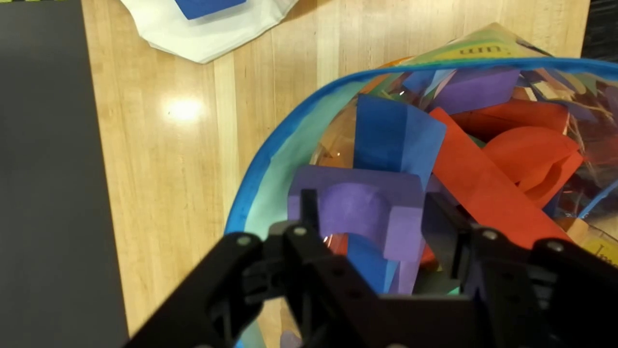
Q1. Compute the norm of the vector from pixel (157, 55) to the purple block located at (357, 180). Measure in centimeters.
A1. approx 37.2 cm

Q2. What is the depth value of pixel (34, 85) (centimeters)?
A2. About 164.8 cm.

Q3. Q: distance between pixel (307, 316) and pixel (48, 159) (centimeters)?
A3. Somewhere around 207.8 cm.

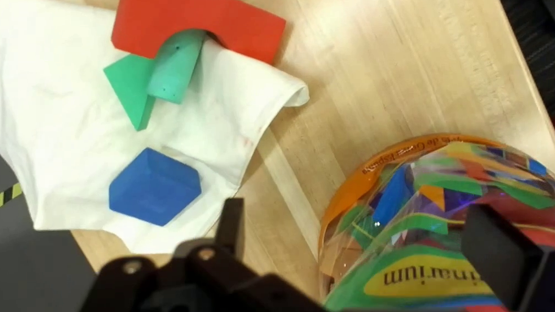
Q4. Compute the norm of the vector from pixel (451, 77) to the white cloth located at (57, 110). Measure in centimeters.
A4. approx 43.5 cm

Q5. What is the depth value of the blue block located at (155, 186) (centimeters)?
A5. About 44.7 cm.

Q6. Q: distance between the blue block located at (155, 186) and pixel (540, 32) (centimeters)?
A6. Somewhere around 130.7 cm.

